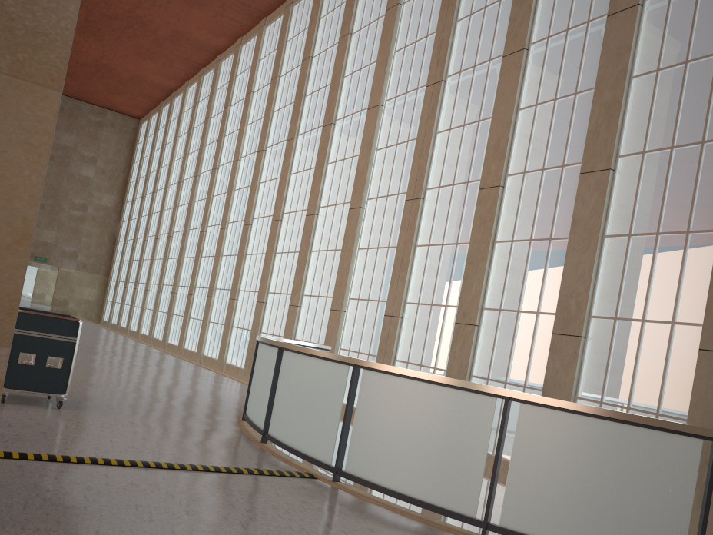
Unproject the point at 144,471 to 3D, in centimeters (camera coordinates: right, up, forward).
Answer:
(-255, -245, 799)

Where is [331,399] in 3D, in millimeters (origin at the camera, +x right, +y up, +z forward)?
(-363, -1913, 9761)

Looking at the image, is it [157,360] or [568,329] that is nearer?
[568,329]

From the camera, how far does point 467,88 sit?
63.6ft

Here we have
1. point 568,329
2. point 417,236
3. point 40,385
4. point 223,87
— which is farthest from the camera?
point 223,87

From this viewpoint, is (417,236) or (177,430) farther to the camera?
(417,236)

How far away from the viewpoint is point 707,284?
1200 cm

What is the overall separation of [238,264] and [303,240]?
6.51 m

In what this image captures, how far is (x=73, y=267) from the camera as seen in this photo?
55.8 meters

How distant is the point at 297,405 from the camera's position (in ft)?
34.4

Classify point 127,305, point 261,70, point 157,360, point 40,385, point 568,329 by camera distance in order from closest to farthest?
point 40,385, point 568,329, point 157,360, point 261,70, point 127,305

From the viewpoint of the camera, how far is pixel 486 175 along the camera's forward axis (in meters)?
17.6

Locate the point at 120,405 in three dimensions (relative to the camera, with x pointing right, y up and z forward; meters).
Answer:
(-4.50, -2.62, 12.73)

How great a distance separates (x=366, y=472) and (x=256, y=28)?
105 ft

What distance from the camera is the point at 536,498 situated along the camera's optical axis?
296 inches

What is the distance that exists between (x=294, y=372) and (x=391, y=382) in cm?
238

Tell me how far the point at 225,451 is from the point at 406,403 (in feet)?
10.4

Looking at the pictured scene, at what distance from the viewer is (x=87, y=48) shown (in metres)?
44.1

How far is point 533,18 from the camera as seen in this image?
17566 millimetres

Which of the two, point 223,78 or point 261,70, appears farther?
point 223,78

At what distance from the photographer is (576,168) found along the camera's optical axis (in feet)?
50.0

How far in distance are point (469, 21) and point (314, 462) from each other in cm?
1468

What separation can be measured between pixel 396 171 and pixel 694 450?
15.5m
